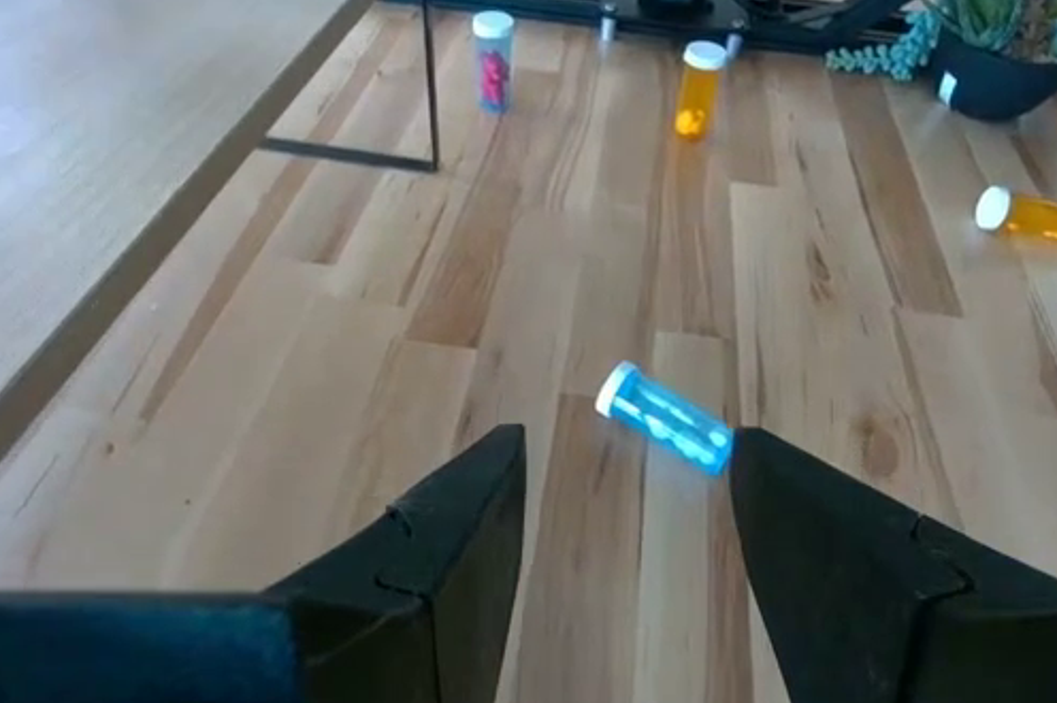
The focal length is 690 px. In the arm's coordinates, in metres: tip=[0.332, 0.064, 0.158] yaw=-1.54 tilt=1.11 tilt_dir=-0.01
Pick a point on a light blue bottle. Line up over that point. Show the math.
Light blue bottle: at (638, 401)
Where the gripper would land: below the image
Offset right in the image ≈ 0.027 m
Offset up in the image ≈ 0.134 m
Image right, in the arm's axes = (cos(yaw), sin(yaw)) = (cos(-1.54), sin(-1.54)) = (0.031, -1.000)
Image up, in the arm's axes = (-sin(yaw), cos(yaw)) = (1.000, 0.031)
Move = offset right * image right + offset up * image up = 0.027 * (0.031, -1.000) + 0.134 * (1.000, 0.031) = (0.135, -0.023) m
Target = tip + move = (0.332, 0.064) + (0.135, -0.023) = (0.467, 0.041) m
Distance to move = sqrt(0.135^2 + (-0.023)^2) = 0.137 m
Lined up already (within 0.02 m)? 0.137 >= 0.02, so no
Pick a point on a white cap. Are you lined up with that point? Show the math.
White cap: at (708, 58)
Where the gripper would land: below the image
Offset right in the image ≈ 0.084 m
Offset up in the image ≈ 0.387 m
Image right, in the arm's axes = (cos(yaw), sin(yaw)) = (cos(-1.54), sin(-1.54)) = (0.031, -1.000)
Image up, in the arm's axes = (-sin(yaw), cos(yaw)) = (1.000, 0.031)
Move = offset right * image right + offset up * image up = 0.084 * (0.031, -1.000) + 0.387 * (1.000, 0.031) = (0.390, -0.072) m
Target = tip + move = (0.332, 0.064) + (0.390, -0.072) = (0.722, -0.008) m
Distance to move = sqrt(0.390^2 + (-0.072)^2) = 0.397 m
Lined up (within 0.02 m)? 0.397 >= 0.02, so no
